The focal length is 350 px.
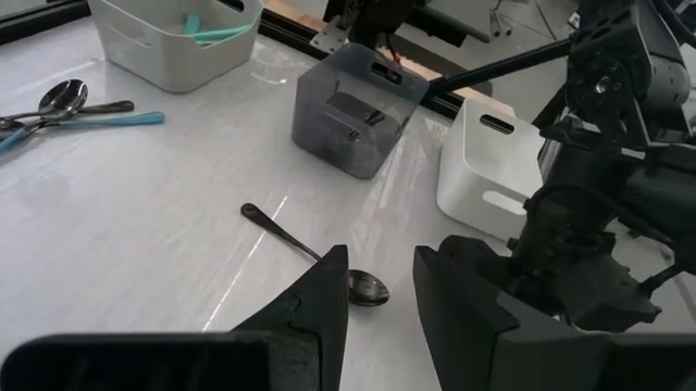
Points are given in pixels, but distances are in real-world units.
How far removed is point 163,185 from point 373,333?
24.9 cm

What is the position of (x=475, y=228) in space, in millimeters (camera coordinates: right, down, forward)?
(159, 38, 451)

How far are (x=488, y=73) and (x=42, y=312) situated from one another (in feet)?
2.044

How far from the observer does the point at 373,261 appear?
1.216 ft

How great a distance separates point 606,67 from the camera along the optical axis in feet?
0.786

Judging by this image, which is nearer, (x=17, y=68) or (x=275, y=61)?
(x=17, y=68)

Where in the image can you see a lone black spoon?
[315, 255]

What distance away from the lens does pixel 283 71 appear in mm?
564

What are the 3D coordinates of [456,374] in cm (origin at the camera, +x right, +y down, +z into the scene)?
(2.2, 3.8, 7.5)

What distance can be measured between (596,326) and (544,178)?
31.6 cm

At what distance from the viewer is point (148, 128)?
0.390 metres

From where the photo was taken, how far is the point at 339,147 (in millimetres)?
427

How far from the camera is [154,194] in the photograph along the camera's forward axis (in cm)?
33.8

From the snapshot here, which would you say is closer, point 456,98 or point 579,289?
point 579,289

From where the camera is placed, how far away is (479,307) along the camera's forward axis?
0.219 feet

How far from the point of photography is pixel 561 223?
0.900 feet

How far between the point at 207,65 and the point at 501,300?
0.482m

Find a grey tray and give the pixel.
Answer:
(353, 114)

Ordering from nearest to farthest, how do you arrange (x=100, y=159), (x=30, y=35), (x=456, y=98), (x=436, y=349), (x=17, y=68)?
1. (x=436, y=349)
2. (x=100, y=159)
3. (x=17, y=68)
4. (x=30, y=35)
5. (x=456, y=98)
